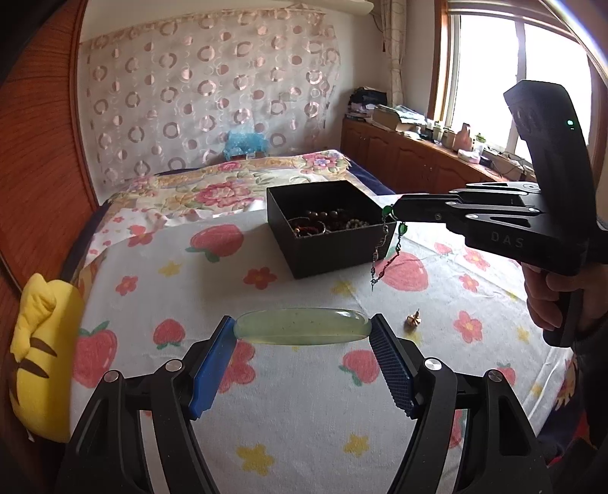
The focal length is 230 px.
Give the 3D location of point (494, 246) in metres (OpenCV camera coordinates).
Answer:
(0.100, -0.006, 0.092)

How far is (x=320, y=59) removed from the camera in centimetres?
153.9

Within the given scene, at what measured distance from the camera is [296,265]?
9.75 inches

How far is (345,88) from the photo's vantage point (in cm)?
181.5

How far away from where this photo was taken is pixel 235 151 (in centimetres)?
178.1

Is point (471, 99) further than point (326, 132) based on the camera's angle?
No

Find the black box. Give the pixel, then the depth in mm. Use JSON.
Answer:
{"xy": [326, 224], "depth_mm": 316}

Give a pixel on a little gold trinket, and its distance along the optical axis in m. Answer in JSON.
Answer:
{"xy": [414, 321], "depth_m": 0.217}

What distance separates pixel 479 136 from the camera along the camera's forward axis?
1.118 meters

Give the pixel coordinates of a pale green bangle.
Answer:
(304, 326)

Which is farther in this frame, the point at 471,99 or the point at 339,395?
the point at 471,99

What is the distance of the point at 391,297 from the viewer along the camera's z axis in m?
0.247

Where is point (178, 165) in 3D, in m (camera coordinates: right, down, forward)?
(-1.105, -0.820, 1.736)

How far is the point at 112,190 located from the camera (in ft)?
5.042

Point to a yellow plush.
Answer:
[41,357]

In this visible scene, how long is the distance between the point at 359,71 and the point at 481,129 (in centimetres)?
128.8

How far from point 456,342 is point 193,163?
2.166m

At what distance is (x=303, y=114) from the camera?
6.111 feet

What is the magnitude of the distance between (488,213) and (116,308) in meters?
0.359

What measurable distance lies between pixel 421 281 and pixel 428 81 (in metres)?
2.124

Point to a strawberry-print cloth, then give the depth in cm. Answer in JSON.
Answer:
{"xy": [304, 410], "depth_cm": 15.4}

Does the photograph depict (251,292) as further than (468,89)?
No
